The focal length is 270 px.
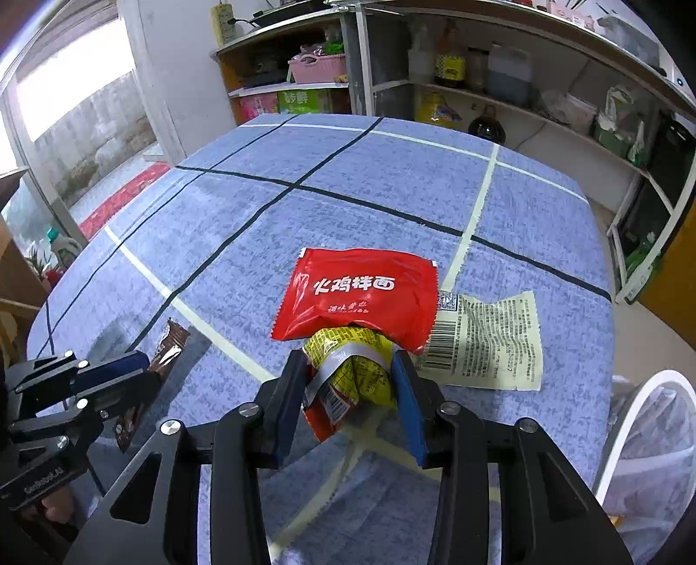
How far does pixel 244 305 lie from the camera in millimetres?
165

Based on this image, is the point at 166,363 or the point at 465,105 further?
the point at 465,105

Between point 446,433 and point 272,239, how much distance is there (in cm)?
17.9

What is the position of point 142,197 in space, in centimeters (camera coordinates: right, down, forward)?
(-31.4, -14.6, 30.3)

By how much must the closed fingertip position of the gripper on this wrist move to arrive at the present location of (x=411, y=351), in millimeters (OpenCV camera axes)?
(32, -6, 4)

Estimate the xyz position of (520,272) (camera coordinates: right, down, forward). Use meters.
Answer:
(0.121, -0.013, 0.157)

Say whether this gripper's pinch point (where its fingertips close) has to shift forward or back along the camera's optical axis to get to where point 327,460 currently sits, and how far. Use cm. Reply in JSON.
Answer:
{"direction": "back", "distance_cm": 2.2}

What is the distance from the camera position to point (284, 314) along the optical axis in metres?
0.16

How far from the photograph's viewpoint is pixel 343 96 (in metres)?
0.77

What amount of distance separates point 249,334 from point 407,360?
0.309 feet

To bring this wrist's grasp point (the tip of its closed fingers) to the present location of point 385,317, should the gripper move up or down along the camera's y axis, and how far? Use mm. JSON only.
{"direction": "up", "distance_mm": 24}

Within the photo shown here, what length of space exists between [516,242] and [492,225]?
24 millimetres

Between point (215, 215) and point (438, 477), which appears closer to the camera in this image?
point (438, 477)

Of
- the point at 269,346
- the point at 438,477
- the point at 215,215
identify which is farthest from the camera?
the point at 215,215

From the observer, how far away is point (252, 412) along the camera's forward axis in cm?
7.5

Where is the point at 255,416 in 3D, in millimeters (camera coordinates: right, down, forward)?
(-28, 39, 74)

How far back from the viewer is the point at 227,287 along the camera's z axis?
176 millimetres

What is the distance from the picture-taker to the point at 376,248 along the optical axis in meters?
0.18

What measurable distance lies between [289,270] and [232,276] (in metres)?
0.04

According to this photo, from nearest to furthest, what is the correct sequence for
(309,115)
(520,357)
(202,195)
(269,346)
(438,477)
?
(438,477), (520,357), (269,346), (202,195), (309,115)

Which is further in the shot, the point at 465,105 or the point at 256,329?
the point at 465,105

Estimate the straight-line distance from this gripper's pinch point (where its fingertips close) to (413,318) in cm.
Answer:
4.0

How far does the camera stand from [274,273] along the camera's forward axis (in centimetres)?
18.0

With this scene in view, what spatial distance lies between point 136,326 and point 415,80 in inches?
42.46

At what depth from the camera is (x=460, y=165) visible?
0.812ft

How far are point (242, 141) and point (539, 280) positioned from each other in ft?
1.41

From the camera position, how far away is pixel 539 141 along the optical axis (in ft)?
2.40
